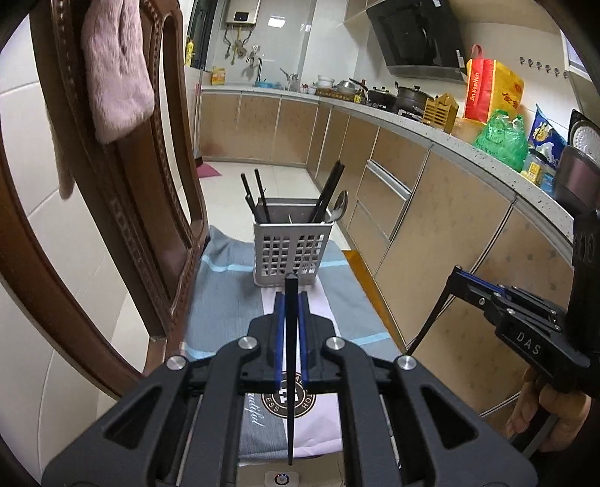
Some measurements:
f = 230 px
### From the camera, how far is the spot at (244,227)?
4.5 ft

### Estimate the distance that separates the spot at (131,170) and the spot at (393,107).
5.2 ft

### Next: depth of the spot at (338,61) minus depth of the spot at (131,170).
5.3 ft

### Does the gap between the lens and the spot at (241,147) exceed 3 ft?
Yes

